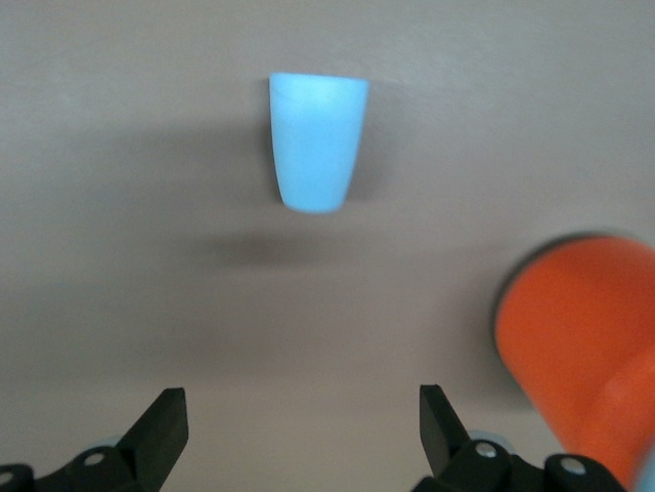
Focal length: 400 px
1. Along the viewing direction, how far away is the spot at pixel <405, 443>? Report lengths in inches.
18.4 in.
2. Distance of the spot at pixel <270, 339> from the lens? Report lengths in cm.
42.4 cm.
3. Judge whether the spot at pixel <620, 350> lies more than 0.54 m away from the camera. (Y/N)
N.
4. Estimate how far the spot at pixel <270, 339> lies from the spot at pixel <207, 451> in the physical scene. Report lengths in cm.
17.9 cm.
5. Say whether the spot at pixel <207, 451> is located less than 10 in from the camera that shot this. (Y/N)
N.
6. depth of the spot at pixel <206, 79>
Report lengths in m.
0.342 m.
